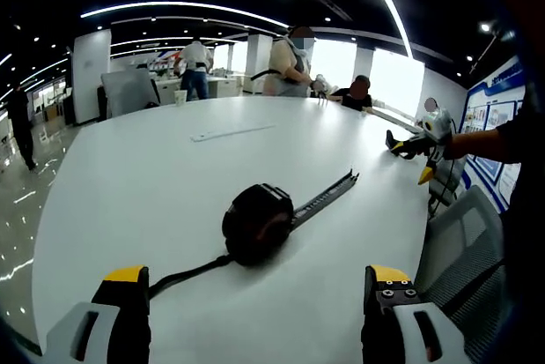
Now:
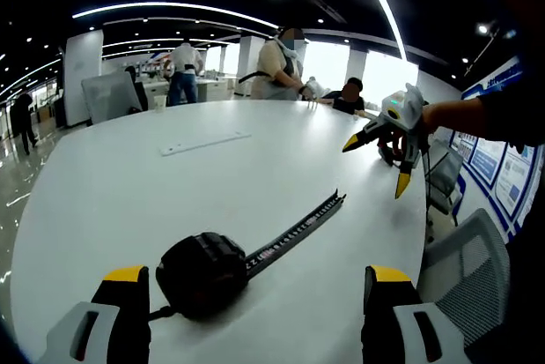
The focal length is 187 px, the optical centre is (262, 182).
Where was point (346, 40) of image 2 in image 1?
[353, 39]
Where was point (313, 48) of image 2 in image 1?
[321, 46]
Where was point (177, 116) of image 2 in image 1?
[199, 109]
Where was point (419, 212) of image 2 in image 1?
[423, 194]
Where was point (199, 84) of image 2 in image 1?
[210, 81]
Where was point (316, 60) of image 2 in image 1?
[324, 58]
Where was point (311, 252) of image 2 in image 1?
[335, 215]
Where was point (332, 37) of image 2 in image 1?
[339, 35]
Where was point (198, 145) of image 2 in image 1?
[225, 134]
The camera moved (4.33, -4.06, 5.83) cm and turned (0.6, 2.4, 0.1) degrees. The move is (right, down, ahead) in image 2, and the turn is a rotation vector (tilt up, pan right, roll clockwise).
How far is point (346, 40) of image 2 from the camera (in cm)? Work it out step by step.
Same point in image 1: (353, 39)
Lens distortion: too large to triangulate
Depth: about 379.6 cm
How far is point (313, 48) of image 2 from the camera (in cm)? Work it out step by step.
Same point in image 1: (321, 46)
Lens distortion: too large to triangulate
Depth: about 459.4 cm
